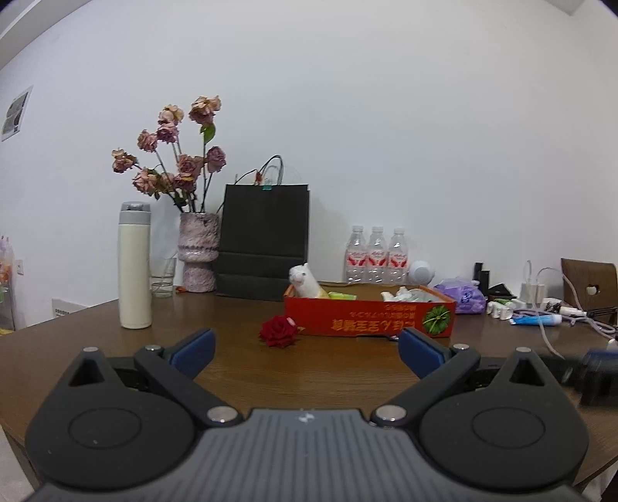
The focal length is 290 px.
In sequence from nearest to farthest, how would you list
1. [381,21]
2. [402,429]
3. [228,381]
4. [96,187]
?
[402,429]
[228,381]
[381,21]
[96,187]

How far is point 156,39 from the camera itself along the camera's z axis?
86.9 centimetres

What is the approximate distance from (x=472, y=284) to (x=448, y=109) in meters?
0.60

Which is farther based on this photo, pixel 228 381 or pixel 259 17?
pixel 259 17

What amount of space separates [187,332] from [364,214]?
617 millimetres

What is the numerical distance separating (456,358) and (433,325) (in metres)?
0.45

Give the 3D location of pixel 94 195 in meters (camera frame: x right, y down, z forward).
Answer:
(-0.878, -0.261, 0.930)

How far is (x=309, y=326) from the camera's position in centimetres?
49.7

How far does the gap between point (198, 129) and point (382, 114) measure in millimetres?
629

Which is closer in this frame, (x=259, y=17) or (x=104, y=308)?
(x=104, y=308)

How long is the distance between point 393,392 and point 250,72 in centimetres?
103.7

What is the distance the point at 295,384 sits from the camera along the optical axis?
319 mm

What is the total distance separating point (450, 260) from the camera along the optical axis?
0.85 m

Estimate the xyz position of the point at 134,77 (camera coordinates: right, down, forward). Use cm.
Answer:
(-74.5, -77.8, 88.9)

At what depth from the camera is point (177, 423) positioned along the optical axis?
2.04 inches

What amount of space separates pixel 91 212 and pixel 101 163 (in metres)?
0.21

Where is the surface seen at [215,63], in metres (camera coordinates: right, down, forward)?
(-0.345, -0.733, 0.863)

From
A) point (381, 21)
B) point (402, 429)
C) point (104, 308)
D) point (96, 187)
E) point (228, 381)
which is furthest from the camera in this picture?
point (96, 187)

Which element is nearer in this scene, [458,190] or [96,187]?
[458,190]

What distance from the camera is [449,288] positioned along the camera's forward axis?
2.317ft

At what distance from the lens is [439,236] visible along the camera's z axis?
0.85 meters

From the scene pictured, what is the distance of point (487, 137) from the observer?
32.10 inches

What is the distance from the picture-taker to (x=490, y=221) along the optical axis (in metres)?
0.83
